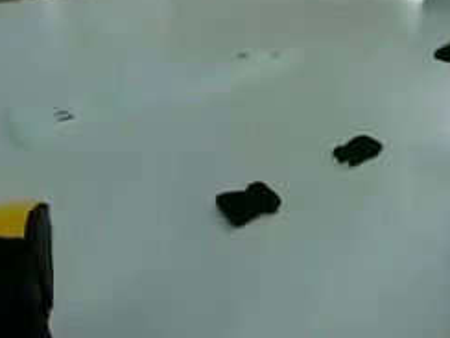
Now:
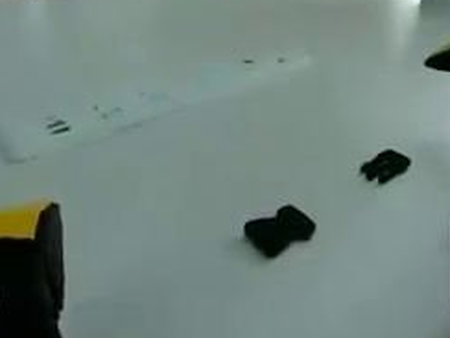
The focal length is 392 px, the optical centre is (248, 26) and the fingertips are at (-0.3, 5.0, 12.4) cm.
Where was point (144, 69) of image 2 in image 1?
[147, 65]
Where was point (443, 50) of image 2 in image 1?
out of view
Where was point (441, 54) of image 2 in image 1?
out of view
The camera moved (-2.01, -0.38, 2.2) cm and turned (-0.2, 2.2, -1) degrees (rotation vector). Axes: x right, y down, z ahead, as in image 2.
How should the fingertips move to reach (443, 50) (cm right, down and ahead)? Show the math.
Match in image 1: out of view, so can't triangulate
Estimated depth ~ 28.0 cm
Right of the camera ~ 15.3 cm
Down from the camera ~ 1.9 cm
From the fingertips = (right, down, depth) - fingertips = (15.3, 1.9, 28.0) - (-0.3, 5.0, 12.4) = (15.6, -3.1, 15.6) cm
Is that point where the fingertips would close? no
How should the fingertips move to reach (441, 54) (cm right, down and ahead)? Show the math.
Match in image 1: out of view, so can't triangulate
Estimated depth ~ 28.1 cm
Right of the camera ~ 15.2 cm
Down from the camera ~ 2.2 cm
From the fingertips = (right, down, depth) - fingertips = (15.2, 2.2, 28.1) - (-0.3, 5.0, 12.4) = (15.5, -2.8, 15.7) cm
Is that point where the fingertips would close? no
